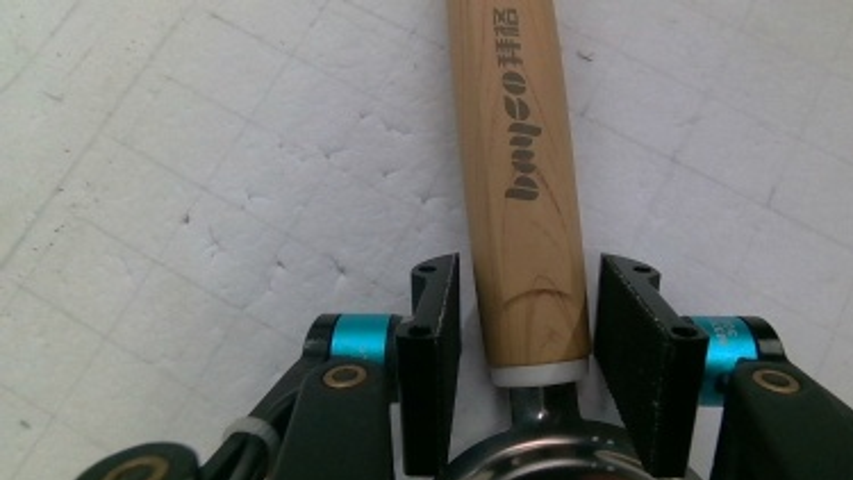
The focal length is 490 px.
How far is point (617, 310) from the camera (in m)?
0.083
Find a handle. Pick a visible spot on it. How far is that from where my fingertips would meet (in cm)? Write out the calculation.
Where the fingertips would meet: at (527, 301), depth: about 11.2 cm
Handle: at (508, 62), depth: about 9.0 cm
Forward = object depth - fingertip depth = 9.0 - 11.2 = -2.2 cm
Right of the fingertips: about -0.6 cm
Down from the fingertips: about -4.5 cm
Total distance = sqrt(forward^2 + right^2 + down^2) = sqrt((-2.2)^2 + (-0.6)^2 + (-4.5)^2) = 5.0 cm
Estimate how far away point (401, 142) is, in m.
0.117
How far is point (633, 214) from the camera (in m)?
0.114
